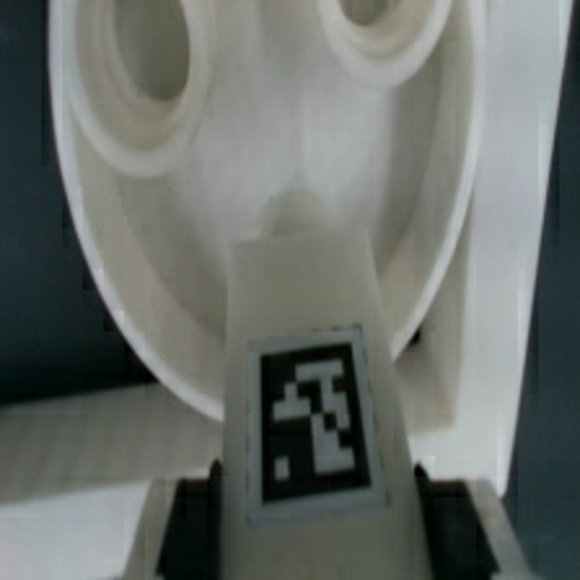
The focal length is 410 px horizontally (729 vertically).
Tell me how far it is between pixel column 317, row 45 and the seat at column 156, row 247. Around 6.0 centimeters.
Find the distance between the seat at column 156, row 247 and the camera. Around 12.8 centimeters.
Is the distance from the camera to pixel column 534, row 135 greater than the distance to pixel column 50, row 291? No.
